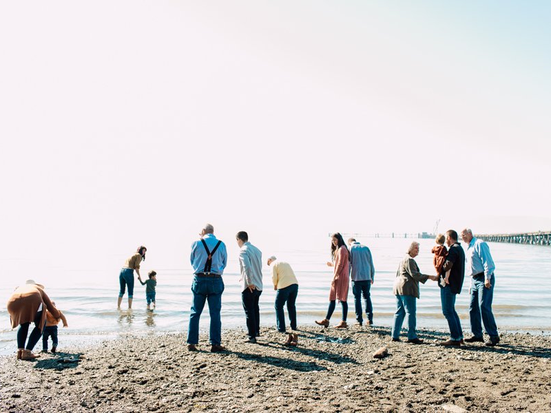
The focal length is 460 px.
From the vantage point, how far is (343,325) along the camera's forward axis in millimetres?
10841

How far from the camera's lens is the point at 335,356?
8.13 metres

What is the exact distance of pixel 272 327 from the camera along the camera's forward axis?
1105 centimetres

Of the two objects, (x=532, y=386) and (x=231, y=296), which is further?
(x=231, y=296)

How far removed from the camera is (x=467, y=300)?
17.1 meters

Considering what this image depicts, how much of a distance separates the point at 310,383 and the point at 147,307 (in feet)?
32.6

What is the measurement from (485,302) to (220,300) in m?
5.03

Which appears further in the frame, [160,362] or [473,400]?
[160,362]

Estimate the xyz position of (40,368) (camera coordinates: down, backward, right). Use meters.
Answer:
(2.65, -7.48, -3.83)

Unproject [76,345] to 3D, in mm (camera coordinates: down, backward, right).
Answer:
(2992, -9794, -4268)

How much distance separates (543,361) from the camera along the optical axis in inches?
305

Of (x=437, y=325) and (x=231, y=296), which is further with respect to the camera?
(x=231, y=296)

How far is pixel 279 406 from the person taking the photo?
5.66m

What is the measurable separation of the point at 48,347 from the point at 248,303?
4346 mm

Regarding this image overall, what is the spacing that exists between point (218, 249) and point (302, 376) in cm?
265

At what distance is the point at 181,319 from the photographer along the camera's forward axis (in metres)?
13.5

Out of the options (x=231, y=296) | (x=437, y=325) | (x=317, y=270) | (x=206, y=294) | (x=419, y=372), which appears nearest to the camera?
(x=419, y=372)

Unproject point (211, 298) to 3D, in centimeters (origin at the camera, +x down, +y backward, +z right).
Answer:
(168, -832, -116)

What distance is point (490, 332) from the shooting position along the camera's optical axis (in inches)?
347

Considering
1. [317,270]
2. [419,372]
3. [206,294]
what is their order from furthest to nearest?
[317,270] > [206,294] > [419,372]

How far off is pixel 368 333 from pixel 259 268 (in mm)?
3041

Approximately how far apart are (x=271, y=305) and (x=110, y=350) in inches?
308

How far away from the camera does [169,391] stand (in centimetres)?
626
